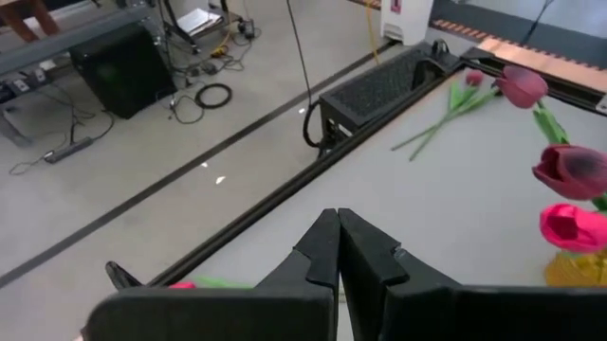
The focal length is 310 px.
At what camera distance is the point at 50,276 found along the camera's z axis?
146.7 centimetres

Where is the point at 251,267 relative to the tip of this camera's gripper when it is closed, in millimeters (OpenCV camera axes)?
(-95, 128, 369)

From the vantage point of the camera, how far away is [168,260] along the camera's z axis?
4.766 feet

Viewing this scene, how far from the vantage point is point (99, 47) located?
1.91 metres

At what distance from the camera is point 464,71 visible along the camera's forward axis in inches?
29.41

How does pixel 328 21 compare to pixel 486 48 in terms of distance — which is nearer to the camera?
pixel 486 48

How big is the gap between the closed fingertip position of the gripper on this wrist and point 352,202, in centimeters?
43.6

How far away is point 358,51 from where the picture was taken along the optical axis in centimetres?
250.8

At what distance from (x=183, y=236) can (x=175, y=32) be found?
2.14 meters

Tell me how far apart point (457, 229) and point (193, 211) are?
1.42 meters

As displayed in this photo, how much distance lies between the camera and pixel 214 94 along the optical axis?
232.6 cm

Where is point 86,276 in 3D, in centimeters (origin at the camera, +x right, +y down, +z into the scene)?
(-104.2, 48.9, 144.5)

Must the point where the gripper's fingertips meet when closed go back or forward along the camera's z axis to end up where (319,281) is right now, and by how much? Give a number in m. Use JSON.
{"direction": "back", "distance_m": 0.050}

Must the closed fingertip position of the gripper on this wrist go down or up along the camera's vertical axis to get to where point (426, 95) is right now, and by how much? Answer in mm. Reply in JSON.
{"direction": "up", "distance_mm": 200}

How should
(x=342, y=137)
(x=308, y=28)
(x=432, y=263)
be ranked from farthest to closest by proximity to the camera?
(x=308, y=28)
(x=342, y=137)
(x=432, y=263)

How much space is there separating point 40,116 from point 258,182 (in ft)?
6.52

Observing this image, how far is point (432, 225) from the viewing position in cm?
49.4

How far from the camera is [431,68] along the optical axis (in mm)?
741

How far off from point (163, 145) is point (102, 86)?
589 mm

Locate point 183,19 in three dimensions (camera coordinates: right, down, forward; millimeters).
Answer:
(-1133, -1427, 2820)

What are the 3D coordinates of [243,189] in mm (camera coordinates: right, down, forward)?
(-344, 90, 1687)

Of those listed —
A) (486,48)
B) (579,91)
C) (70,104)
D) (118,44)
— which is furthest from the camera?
(70,104)

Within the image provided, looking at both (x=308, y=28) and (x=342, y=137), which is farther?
(x=308, y=28)

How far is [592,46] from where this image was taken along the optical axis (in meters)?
2.13

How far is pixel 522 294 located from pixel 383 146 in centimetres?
60.1

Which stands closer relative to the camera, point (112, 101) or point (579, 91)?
point (579, 91)

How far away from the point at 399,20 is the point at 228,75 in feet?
4.63
